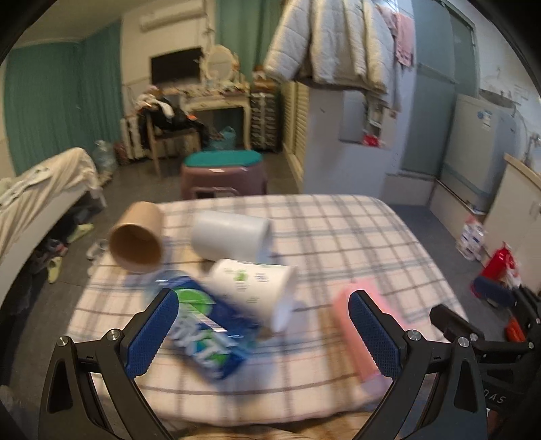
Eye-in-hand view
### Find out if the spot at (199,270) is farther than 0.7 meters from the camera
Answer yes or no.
No.

